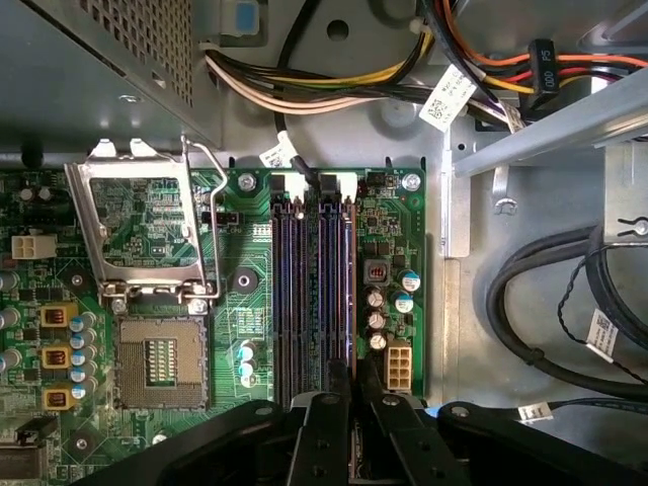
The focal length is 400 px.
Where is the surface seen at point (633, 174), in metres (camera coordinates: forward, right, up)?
(0.135, 0.105, 0.025)

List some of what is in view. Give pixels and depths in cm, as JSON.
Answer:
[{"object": "open processor socket", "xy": [158, 359], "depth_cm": 17.9}]

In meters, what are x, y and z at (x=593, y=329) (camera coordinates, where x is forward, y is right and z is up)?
(0.186, 0.126, -0.038)

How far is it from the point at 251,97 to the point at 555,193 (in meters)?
0.148

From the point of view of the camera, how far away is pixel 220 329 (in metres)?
0.179

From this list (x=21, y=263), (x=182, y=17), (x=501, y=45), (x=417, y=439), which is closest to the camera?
(x=417, y=439)

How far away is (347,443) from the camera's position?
88 millimetres

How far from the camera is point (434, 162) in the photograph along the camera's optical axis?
186mm

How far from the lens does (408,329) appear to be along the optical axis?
18.0cm

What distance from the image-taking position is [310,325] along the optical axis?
6.80 inches

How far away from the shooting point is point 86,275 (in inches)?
7.00

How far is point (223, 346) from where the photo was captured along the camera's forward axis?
180 millimetres

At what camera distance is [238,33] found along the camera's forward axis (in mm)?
182

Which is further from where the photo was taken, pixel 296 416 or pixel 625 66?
pixel 625 66

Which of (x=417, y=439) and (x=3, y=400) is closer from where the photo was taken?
(x=417, y=439)

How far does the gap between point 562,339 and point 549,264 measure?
0.123 feet

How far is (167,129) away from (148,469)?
10.7 centimetres

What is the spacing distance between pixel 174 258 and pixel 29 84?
0.092 metres
